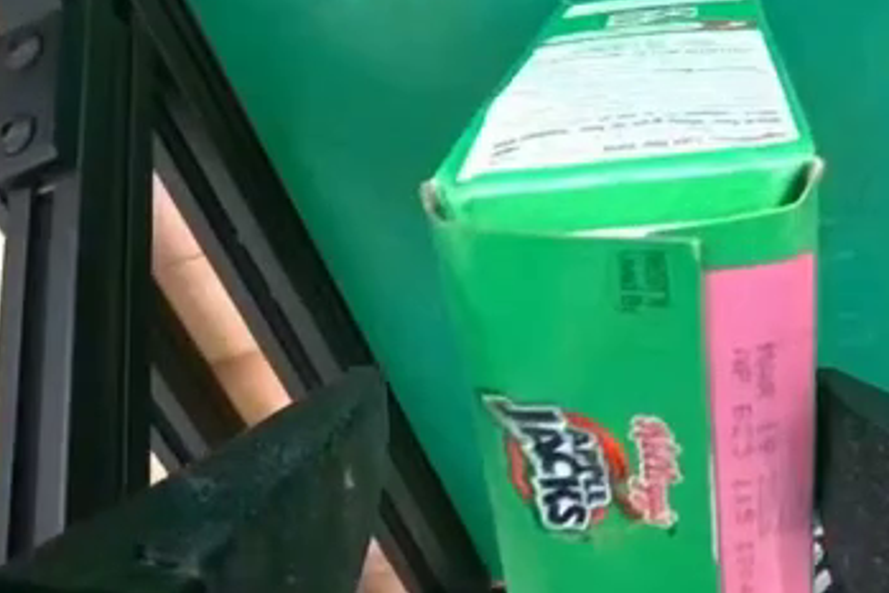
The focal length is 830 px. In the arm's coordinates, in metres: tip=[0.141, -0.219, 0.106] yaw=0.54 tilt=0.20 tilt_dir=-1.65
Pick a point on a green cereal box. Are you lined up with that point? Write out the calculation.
Green cereal box: pixel (645, 311)
Where the gripper would land: (595, 401)
Gap right in the image: about 0.004 m
Gap up in the image: about 0.023 m
Image right, in the arm's axes = (cos(yaw), sin(yaw)) = (cos(0.54), sin(0.54)) = (0.858, 0.514)
Image up, in the arm's axes = (-sin(yaw), cos(yaw)) = (-0.514, 0.858)
Move = gap right * image right + gap up * image up = 0.004 * (0.858, 0.514) + 0.023 * (-0.514, 0.858) = (-0.008, 0.022) m
Goal = tip + move = (0.141, -0.219) + (-0.008, 0.022) = (0.133, -0.197) m
Distance to move = sqrt((-0.008)^2 + 0.022^2) = 0.023 m
Lined up (within 0.02 m)? 0.023 >= 0.02, so no
